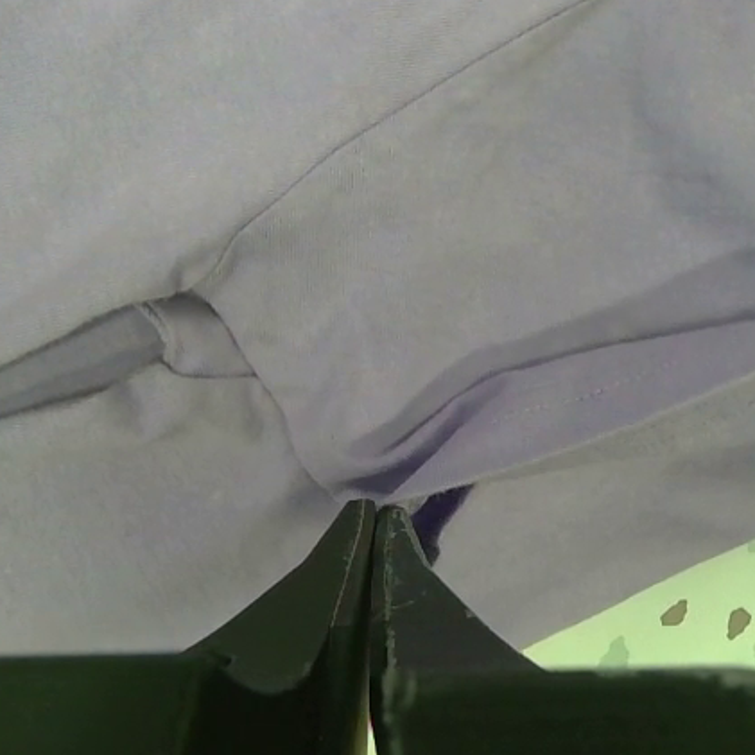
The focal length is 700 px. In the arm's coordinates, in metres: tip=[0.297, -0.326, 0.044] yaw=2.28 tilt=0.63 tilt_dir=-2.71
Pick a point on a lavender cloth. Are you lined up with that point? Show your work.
Lavender cloth: at (458, 199)
Going straight down, the gripper lands at: (362, 482)
Error right in the picture ≈ 0.024 m
Error up in the picture ≈ 0.066 m
Picture right, in the arm's axes = (cos(yaw), sin(yaw)) = (cos(2.28), sin(2.28)) = (-0.651, 0.759)
Picture up, in the arm's axes = (-sin(yaw), cos(yaw)) = (-0.759, -0.651)
Move = error right × picture right + error up × picture up = 0.024 × (-0.651, 0.759) + 0.066 × (-0.759, -0.651) = (-0.066, -0.025) m
Target = tip + move = (0.297, -0.326) + (-0.066, -0.025) = (0.231, -0.351) m
Distance to move = √((-0.066)² + (-0.025)²) = 0.071 m
Lined up (within 0.02 m)? 0.071 ≥ 0.02, so no
